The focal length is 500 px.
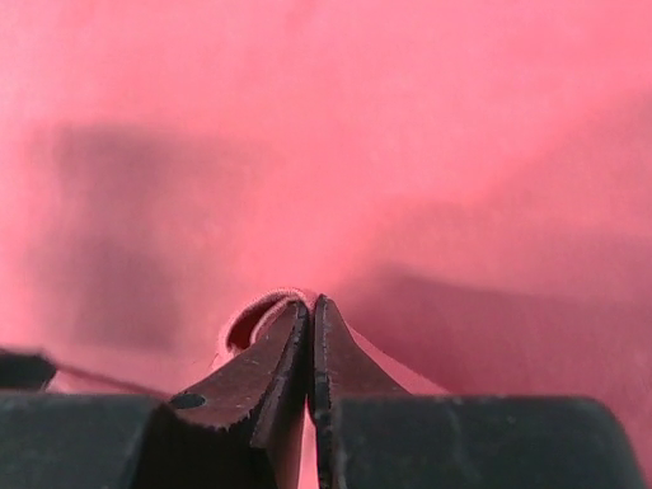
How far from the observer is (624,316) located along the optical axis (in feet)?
0.502

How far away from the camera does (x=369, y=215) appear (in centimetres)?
17.7

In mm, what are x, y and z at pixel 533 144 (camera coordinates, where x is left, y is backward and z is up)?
(-64, -152, 31)

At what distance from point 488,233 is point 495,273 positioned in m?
0.014

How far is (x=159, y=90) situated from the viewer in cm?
19.8

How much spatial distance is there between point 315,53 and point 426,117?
4.4 centimetres

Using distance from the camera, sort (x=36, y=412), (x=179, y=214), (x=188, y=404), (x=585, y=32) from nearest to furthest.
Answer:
(x=36, y=412)
(x=188, y=404)
(x=585, y=32)
(x=179, y=214)

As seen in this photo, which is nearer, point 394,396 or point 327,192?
point 394,396

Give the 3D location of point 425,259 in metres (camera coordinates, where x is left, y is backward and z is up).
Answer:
(-0.034, -0.173, -0.005)

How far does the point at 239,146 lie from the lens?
190 mm

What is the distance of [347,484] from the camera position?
31 mm

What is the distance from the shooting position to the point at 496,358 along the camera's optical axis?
0.171 meters

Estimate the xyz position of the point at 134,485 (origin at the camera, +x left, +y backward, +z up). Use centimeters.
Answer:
(1.3, -3.4, -1.7)

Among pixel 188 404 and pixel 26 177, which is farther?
pixel 26 177

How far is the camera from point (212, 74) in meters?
0.187

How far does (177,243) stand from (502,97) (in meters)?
0.138

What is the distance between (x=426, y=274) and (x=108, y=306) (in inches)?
5.92

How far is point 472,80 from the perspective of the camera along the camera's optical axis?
0.155m

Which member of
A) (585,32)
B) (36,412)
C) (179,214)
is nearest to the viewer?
(36,412)

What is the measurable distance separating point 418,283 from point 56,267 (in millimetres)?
175

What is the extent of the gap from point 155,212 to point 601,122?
168 mm

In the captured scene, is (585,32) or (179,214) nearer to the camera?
(585,32)

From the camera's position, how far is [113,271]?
0.746ft
